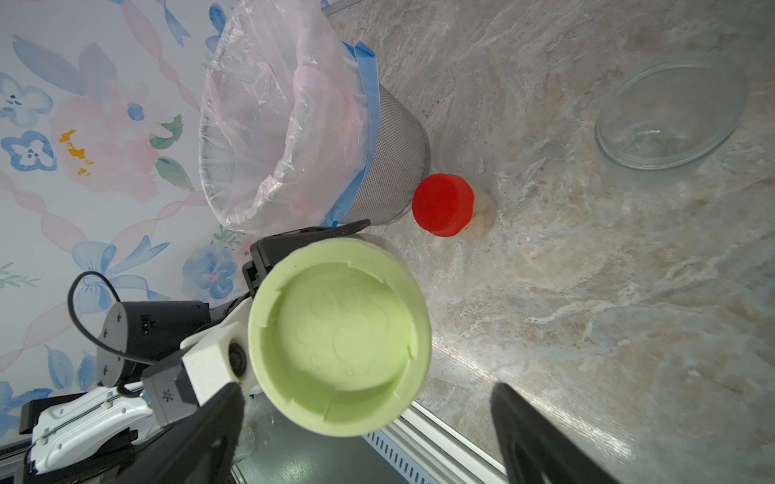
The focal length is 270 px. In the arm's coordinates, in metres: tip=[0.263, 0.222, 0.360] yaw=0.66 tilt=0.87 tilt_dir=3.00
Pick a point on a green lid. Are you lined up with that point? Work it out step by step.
Green lid: at (340, 325)
Going straight down, the gripper lands at: (400, 382)
Offset right in the picture: about -0.024 m
Offset up in the picture: about 0.020 m
Picture right, in the arm's axes = (cos(yaw), sin(yaw)) = (cos(0.66), sin(0.66)) = (0.790, 0.613)
Picture up, in the arm's axes = (-sin(yaw), cos(yaw)) = (-0.613, 0.790)
Move = offset right * picture right + offset up * picture up = -0.024 * (0.790, 0.613) + 0.020 * (-0.613, 0.790) = (-0.031, 0.001) m
Target = tip + move = (0.263, 0.222) + (-0.031, 0.001) = (0.232, 0.223) m
Distance to move = sqrt((-0.031)^2 + 0.001^2) = 0.031 m
Lined up (within 0.02 m)? 0.031 >= 0.02, so no
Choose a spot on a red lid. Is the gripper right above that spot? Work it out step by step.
Red lid: at (442, 204)
Going straight down, the gripper lands at: (400, 382)
Offset right in the picture: about -0.071 m (measured parallel to the ground, though from here the point appears right of the landing spot)
Offset up in the picture: about 0.119 m
Picture right, in the arm's axes = (cos(yaw), sin(yaw)) = (cos(0.66), sin(0.66)) = (0.790, 0.613)
Picture up, in the arm's axes = (-sin(yaw), cos(yaw)) = (-0.613, 0.790)
Move = offset right * picture right + offset up * picture up = -0.071 * (0.790, 0.613) + 0.119 * (-0.613, 0.790) = (-0.129, 0.050) m
Target = tip + move = (0.263, 0.222) + (-0.129, 0.050) = (0.134, 0.272) m
Distance to move = sqrt((-0.129)^2 + 0.050^2) = 0.138 m
Lined up (within 0.02 m)? 0.138 >= 0.02, so no
